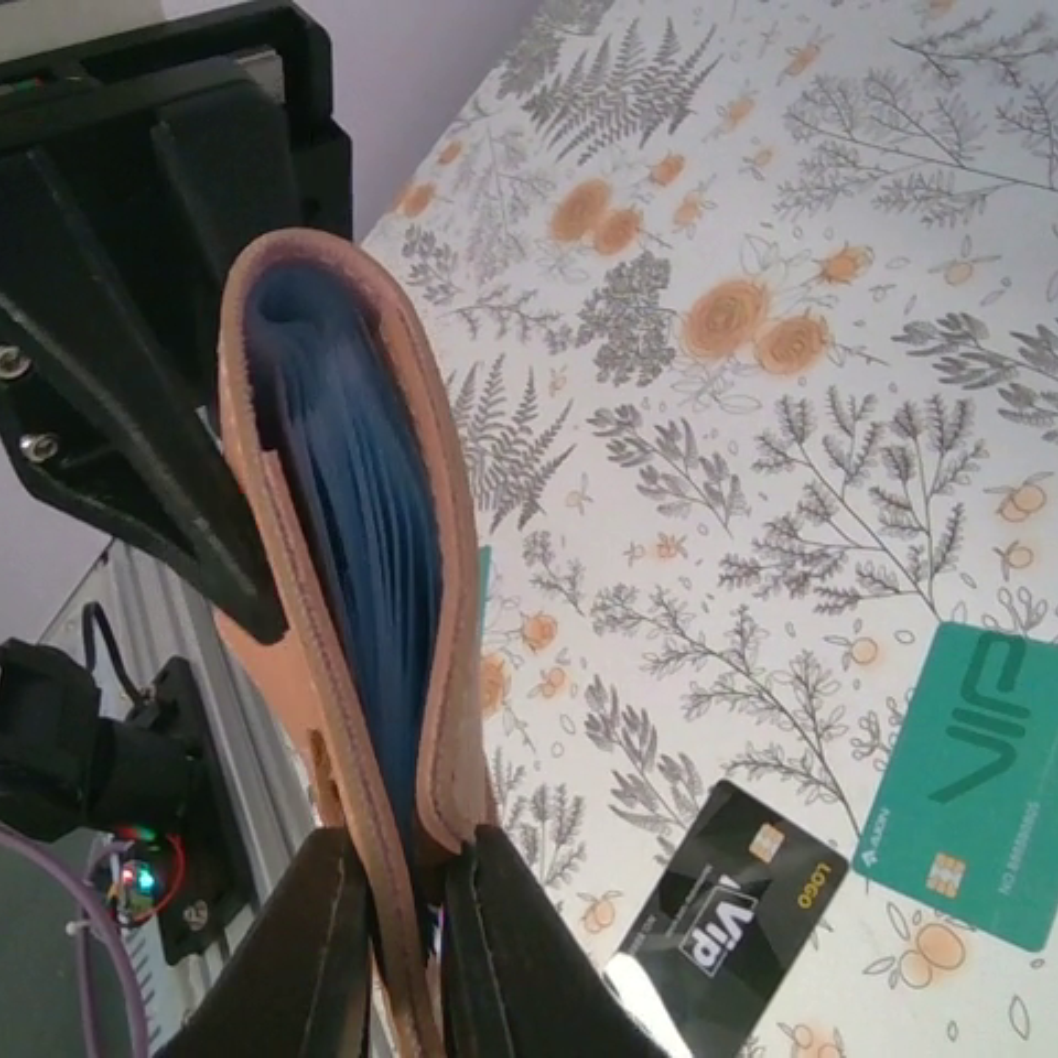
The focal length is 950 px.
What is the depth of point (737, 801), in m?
0.330
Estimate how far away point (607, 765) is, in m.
0.374
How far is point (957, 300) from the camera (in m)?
0.345
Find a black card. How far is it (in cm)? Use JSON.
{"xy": [724, 926], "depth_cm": 31.6}
